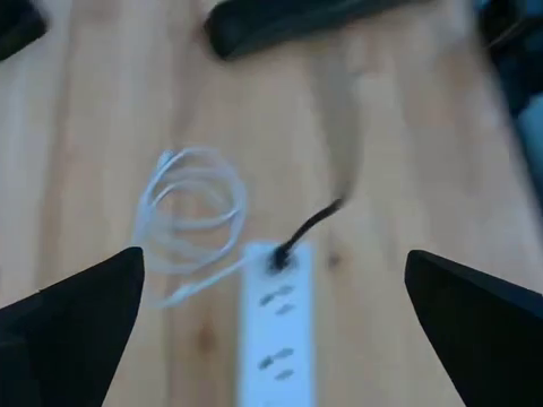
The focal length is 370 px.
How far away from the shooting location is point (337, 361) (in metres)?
0.28

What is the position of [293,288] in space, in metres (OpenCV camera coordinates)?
(0.017, 0.069, 0.299)

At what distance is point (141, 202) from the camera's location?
311 millimetres

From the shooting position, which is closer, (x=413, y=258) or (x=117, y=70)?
(x=413, y=258)

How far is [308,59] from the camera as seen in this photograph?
380 millimetres

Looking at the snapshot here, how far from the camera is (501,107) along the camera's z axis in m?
0.38

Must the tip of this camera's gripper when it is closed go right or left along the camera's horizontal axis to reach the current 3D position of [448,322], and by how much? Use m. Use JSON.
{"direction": "right", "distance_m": 0.041}

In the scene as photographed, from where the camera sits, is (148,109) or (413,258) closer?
(413,258)

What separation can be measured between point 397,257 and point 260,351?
0.452ft

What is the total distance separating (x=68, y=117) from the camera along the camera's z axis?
0.33 metres

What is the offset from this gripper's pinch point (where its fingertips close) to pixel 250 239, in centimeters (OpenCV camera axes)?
(-1.9, 1.0, 20.0)

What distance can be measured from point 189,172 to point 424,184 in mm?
213

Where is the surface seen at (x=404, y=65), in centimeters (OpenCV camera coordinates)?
(13.5, -14.2, 38.8)

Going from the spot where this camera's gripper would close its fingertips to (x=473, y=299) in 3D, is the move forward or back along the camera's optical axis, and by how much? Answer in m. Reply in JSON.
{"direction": "back", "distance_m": 0.027}

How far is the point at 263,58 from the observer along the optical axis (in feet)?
1.23

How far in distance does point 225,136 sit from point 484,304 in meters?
0.29

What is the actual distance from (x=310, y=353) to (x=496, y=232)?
0.19 meters

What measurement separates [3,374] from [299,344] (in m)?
0.26

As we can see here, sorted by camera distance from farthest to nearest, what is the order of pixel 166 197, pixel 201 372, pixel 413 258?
pixel 166 197 → pixel 201 372 → pixel 413 258

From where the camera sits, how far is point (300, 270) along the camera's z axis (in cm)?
30.5

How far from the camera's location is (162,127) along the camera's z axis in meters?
0.34

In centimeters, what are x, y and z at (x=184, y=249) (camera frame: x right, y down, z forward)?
(-7.3, 3.8, 30.1)

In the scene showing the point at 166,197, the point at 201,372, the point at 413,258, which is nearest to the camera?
the point at 413,258

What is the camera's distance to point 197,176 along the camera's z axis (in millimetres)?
325

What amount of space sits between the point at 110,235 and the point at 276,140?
0.560ft

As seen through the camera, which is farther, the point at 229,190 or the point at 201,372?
the point at 229,190

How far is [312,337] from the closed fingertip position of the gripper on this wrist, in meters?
0.20
